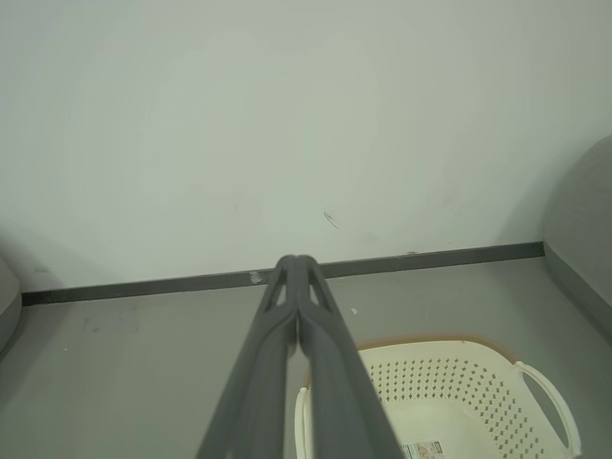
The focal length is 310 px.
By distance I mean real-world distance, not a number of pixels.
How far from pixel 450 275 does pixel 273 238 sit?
0.418m

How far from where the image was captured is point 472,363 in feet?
1.434

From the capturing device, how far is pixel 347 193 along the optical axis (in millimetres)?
640

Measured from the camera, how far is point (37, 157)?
586 mm

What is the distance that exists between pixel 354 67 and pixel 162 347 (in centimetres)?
66.9

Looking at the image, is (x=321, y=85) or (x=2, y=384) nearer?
(x=321, y=85)

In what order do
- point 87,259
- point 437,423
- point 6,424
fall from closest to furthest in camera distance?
point 437,423
point 6,424
point 87,259

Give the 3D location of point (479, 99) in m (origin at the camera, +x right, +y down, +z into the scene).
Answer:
(0.305, -0.227, 0.530)

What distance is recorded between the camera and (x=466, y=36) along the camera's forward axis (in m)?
0.471

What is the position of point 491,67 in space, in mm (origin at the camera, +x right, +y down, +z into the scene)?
(309, -269, 497)

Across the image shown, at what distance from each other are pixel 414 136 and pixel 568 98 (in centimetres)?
27.7

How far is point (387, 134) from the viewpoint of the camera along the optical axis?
0.568 m

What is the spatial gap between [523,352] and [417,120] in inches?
18.08

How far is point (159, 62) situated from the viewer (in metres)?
0.494

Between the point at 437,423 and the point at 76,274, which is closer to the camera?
the point at 437,423

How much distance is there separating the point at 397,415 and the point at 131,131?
0.669 m

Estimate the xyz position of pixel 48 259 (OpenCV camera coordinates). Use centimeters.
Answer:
(-63.4, 7.4, 74.0)

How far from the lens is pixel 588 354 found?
52.7cm

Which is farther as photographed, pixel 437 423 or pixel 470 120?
pixel 470 120

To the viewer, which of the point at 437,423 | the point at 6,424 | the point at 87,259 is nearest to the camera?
the point at 437,423

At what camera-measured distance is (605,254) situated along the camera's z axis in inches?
18.65

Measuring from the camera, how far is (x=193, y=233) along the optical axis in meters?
0.698

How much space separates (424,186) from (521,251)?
32.0 centimetres
